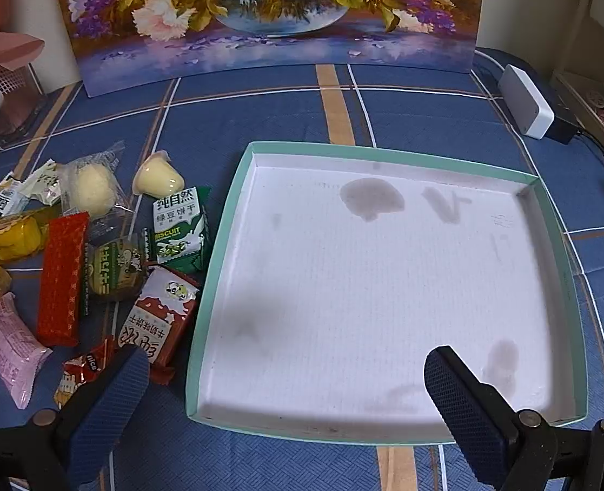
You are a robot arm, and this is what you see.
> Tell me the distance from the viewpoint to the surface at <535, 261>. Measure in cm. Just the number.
25.1
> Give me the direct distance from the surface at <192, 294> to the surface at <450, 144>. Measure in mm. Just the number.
297
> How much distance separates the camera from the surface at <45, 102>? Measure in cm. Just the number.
41.8
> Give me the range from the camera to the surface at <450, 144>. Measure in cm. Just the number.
32.5
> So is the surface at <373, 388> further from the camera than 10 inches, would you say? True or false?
false
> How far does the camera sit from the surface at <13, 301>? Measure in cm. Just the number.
23.5
